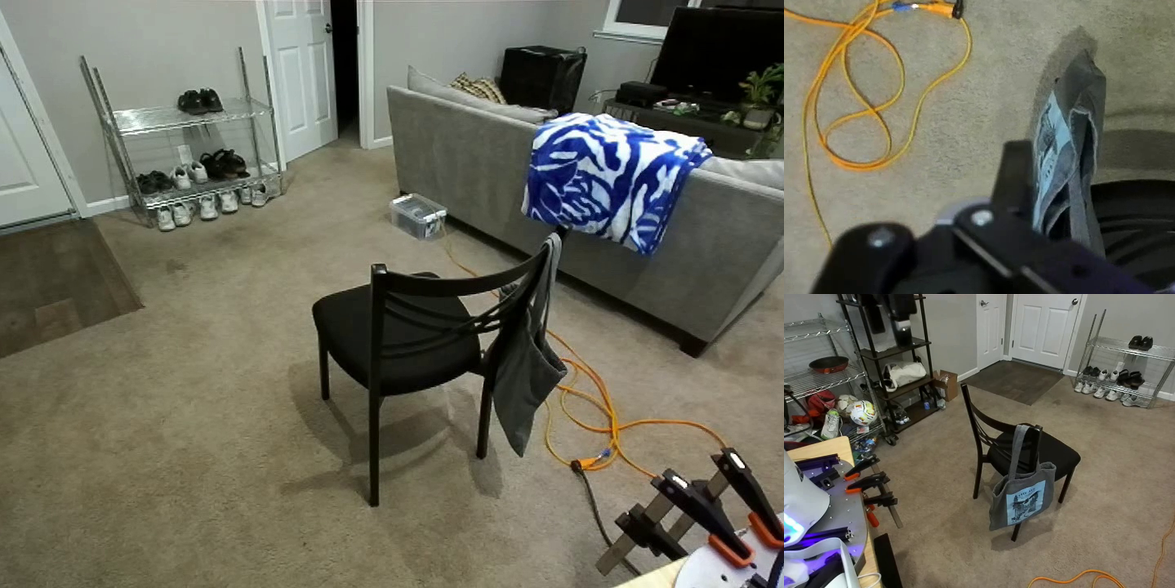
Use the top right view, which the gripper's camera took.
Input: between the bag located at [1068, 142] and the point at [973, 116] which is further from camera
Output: The point at [973, 116]
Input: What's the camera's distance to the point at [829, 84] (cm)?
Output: 161.5 cm
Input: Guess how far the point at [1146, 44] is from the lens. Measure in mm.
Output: 1456 mm
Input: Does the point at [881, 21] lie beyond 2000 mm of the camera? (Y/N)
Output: N
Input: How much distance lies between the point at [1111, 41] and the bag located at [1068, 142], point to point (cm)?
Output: 65.6 cm
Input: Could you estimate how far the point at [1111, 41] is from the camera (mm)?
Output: 1463 mm
